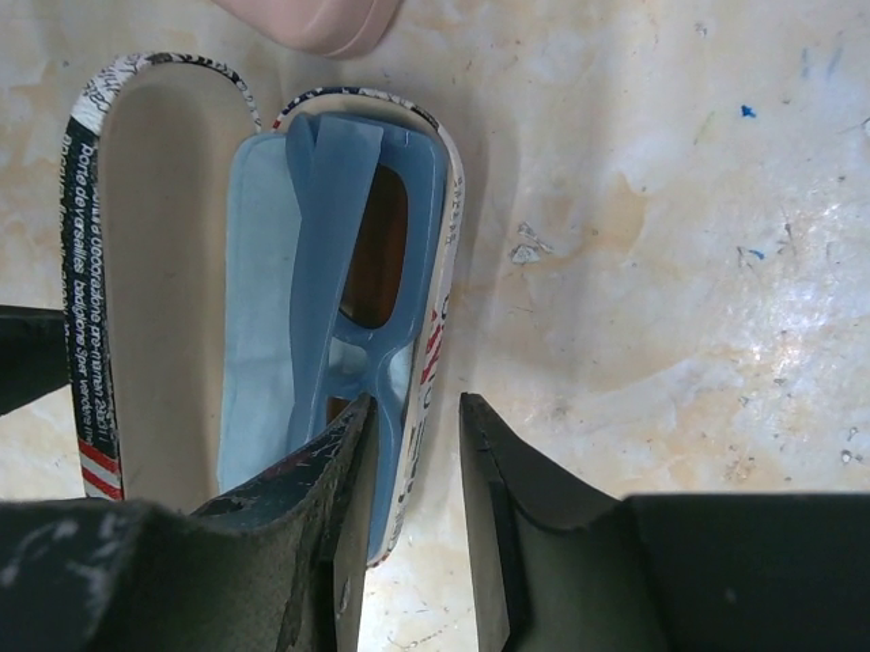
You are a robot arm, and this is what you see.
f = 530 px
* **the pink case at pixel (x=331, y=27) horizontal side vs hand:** left
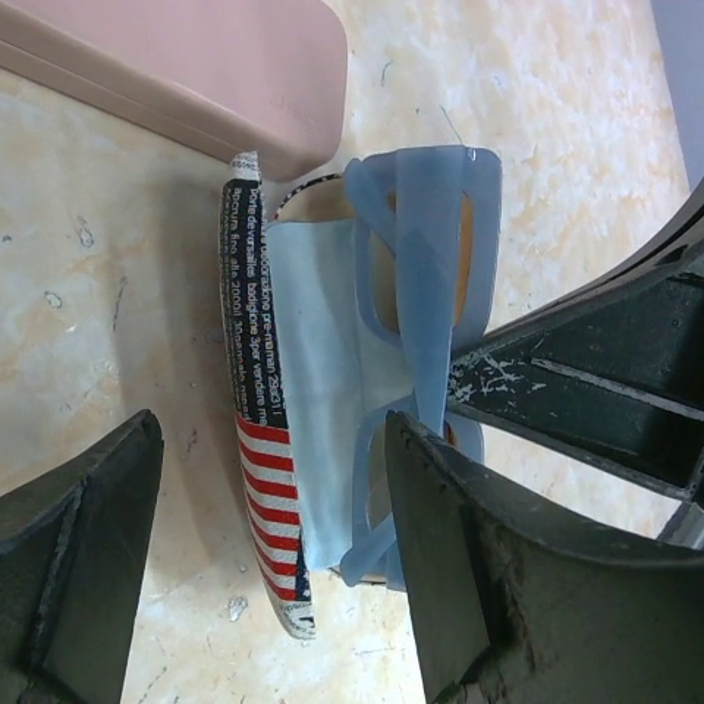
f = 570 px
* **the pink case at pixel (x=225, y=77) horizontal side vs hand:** left
